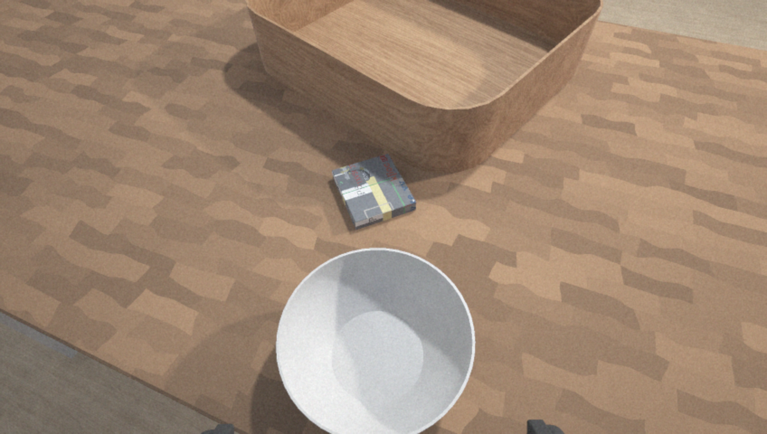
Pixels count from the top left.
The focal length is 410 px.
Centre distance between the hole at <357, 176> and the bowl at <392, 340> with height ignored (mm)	164
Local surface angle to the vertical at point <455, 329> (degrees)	29
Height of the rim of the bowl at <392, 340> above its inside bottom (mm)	44
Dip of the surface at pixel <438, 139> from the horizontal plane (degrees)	90
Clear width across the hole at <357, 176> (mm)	24
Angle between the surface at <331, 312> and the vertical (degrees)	45
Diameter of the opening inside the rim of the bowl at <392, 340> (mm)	120
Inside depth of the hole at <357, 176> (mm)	3
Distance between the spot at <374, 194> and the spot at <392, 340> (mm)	131
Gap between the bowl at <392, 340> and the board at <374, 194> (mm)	58
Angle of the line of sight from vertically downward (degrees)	36
